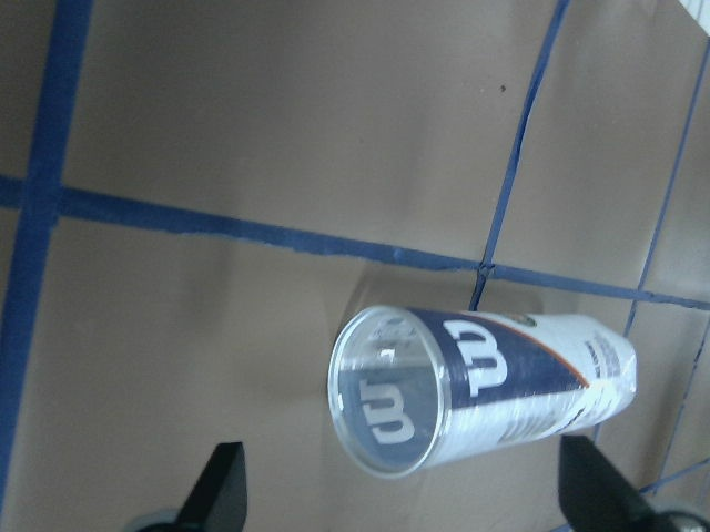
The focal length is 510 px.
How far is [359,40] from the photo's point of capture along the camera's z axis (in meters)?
0.235

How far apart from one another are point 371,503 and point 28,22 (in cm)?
29.1

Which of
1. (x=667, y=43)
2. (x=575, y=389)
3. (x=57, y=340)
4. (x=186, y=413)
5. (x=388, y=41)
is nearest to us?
(x=57, y=340)

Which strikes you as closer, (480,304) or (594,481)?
(594,481)

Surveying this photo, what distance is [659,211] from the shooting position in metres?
0.472

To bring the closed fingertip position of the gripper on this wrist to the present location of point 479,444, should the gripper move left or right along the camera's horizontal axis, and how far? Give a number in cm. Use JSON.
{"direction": "right", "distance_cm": 4.6}

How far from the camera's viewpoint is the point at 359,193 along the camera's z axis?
0.835ft

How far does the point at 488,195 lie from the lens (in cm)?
31.6

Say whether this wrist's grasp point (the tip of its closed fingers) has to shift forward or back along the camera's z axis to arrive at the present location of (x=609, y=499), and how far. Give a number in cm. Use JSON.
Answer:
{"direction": "back", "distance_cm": 4.5}

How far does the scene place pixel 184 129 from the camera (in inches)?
7.71

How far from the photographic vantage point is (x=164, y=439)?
0.219 meters

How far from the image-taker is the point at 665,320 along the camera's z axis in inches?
21.42

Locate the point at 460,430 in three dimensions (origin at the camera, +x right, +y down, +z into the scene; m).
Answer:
(0.045, 0.074, 0.230)

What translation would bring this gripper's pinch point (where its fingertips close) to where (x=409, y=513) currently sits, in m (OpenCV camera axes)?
(0.021, 0.107, 0.179)

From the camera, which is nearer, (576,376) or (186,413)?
(186,413)

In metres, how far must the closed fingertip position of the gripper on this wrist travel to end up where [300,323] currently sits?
0.103

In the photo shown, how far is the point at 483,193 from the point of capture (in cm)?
31.2

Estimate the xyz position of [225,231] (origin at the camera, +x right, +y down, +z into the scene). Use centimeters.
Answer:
(-5.6, -1.4, 21.5)

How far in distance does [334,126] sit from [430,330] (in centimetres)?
10.4

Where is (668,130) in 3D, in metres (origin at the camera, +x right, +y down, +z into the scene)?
(0.270, -0.118, 0.447)

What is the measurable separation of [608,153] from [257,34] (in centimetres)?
29.9

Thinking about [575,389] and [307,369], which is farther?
[575,389]

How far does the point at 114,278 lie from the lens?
0.192 m

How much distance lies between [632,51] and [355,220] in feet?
0.907

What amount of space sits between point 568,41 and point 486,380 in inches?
9.10

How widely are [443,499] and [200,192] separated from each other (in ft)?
0.909

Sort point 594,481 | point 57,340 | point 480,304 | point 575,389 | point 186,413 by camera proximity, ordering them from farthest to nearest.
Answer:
point 480,304 > point 575,389 > point 186,413 > point 57,340 > point 594,481
